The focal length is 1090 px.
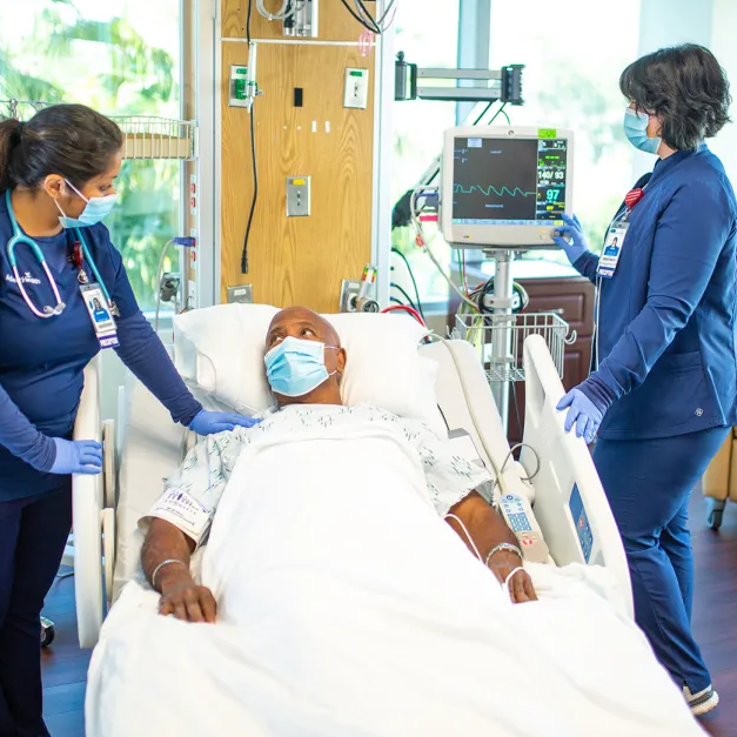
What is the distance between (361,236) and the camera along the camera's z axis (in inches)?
131

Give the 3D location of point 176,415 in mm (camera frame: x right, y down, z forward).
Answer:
(-410, 100, 2367)

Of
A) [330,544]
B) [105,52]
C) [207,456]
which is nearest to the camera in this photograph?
[330,544]

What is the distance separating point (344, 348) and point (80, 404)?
731 mm

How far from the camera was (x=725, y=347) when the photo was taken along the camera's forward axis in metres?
2.41

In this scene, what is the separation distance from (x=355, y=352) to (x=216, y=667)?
45.4 inches

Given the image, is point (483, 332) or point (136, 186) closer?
point (483, 332)

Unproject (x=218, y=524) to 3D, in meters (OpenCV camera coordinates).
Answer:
(-0.28, 0.29, 2.05)

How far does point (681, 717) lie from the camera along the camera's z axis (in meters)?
1.57

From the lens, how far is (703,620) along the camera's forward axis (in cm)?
305

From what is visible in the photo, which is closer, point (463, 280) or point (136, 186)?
point (463, 280)

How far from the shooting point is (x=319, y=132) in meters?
3.22

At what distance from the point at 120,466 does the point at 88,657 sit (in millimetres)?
609

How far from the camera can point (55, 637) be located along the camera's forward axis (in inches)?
113

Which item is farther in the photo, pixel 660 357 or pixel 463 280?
pixel 463 280

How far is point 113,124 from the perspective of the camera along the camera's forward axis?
200 centimetres

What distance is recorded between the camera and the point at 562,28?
4.63 meters

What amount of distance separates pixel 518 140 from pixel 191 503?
1351 mm

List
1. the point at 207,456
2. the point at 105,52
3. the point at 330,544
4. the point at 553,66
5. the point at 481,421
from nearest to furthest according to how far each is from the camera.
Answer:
the point at 330,544, the point at 207,456, the point at 481,421, the point at 105,52, the point at 553,66

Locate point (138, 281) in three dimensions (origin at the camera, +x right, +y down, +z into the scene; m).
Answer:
(-0.84, -0.32, 4.00)

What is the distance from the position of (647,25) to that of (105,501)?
10.9 feet

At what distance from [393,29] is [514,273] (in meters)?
1.16

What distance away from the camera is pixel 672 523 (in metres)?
2.56
